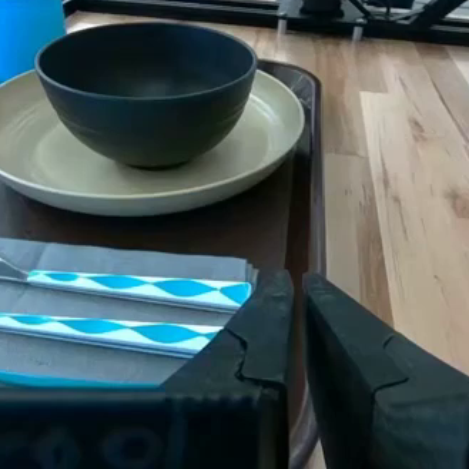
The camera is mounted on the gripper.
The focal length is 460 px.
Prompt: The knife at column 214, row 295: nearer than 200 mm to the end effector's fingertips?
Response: Yes.

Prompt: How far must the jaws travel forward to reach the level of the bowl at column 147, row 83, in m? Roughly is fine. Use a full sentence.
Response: Moving straight along its axis, the tool tip reaches the level of the bowl at column 147, row 83 after 0.32 m.

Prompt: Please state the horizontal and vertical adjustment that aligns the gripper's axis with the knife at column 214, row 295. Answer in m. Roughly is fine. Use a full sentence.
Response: To line the gripper up with the knife at column 214, row 295 in its own frame, it should move 0.03 m to the left and 0.06 m down.

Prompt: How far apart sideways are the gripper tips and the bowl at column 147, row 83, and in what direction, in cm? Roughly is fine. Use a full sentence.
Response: Seen from the wrist camera, the bowl at column 147, row 83 is offset from the fingertips by 11 cm to the left.

